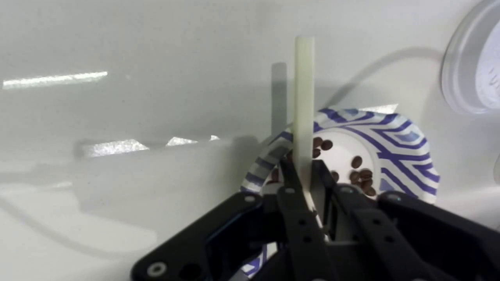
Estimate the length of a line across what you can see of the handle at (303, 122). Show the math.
Actual size ≈ 1.1 cm
Edges: (293, 122), (313, 122)
Size in the image = 313 − 293 = 20 px
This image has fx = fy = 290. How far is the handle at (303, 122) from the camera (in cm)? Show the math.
Depth = focal length × actual size ÷ size in the image = 290 × 1.1 ÷ 20 = 15.9 cm
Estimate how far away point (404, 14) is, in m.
0.19
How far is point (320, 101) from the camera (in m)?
0.19
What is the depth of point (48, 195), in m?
0.16
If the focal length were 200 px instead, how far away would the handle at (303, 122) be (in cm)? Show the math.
Depth = focal length × actual size ÷ size in the image = 200 × 1.1 ÷ 20 = 11.0 cm
